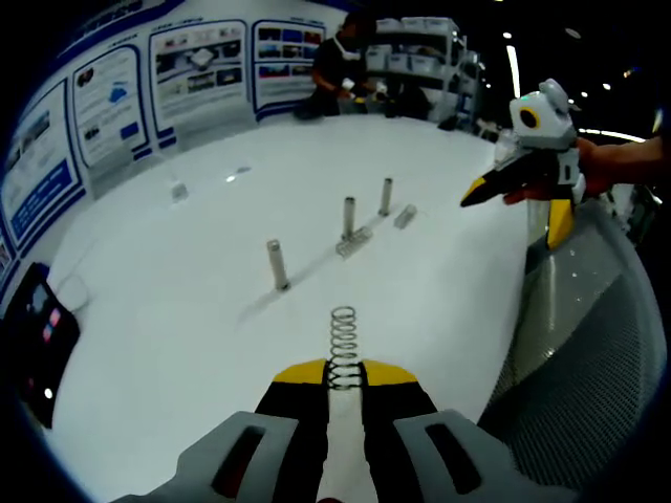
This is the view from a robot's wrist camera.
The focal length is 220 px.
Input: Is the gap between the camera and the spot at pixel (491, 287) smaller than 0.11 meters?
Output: no
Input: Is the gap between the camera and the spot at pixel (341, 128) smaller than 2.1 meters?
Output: yes
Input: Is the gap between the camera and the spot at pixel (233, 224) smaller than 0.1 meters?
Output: no
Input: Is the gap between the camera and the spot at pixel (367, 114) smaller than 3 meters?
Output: yes
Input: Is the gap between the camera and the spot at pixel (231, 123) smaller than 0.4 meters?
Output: no
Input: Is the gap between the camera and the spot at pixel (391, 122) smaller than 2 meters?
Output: yes
